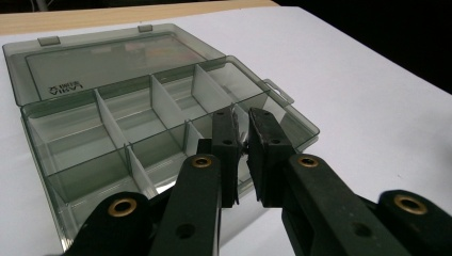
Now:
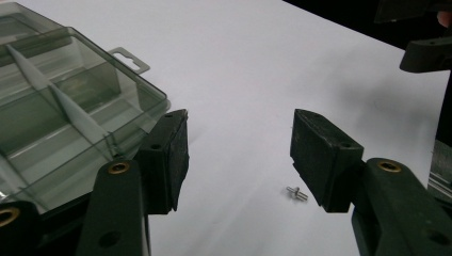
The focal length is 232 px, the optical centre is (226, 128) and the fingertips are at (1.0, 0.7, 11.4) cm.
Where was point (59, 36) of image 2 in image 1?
[222, 62]
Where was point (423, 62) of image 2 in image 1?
out of view
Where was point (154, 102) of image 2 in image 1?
[305, 136]
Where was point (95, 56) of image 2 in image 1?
[250, 83]
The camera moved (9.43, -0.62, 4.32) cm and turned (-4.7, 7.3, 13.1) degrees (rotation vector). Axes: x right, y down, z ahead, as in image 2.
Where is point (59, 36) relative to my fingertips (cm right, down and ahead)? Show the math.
Match in image 1: (222, 62)
Lens distortion: small
Corrected for the turn = (222, 62) rotated by (4.7, -7.3, -13.1) degrees = (174, 46)
Parallax in x = 174 - 59 = 115 px
Pixels from centre = 174 - 226 = -52 px
Depth = (focal length * move right - pixels from centre * move ahead) / parallax = (232 * 9.43 - (-52) * 4.32) / 115 = (2187.76 - (-224.64)) / 115 = 2412.4 / 115 = 21.0 cm
Right of the camera: about -15.3 cm
Down from the camera: about -8.4 cm
From the fingertips = (right, down, depth) - fingertips = (-15.3, -8.4, 21.0) - (1.0, 0.7, 11.4) = (-16.3, -9.1, 9.6) cm
Between the fingers? no
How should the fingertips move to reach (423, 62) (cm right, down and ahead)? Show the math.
Match in image 1: out of view, so can't triangulate
Estimated depth: about 16.3 cm
Right of the camera: about 14.0 cm
Down from the camera: about -4.7 cm
From the fingertips = (right, down, depth) - fingertips = (14.0, -4.7, 16.3) - (1.0, 0.7, 11.4) = (13.0, -5.4, 4.9) cm
Between the fingers? no
